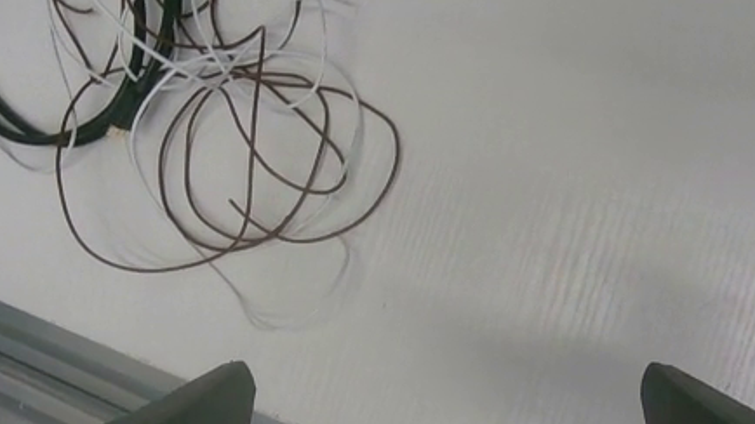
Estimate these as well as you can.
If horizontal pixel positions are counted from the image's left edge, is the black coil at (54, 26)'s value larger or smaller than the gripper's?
smaller
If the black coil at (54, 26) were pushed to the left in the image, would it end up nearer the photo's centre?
no
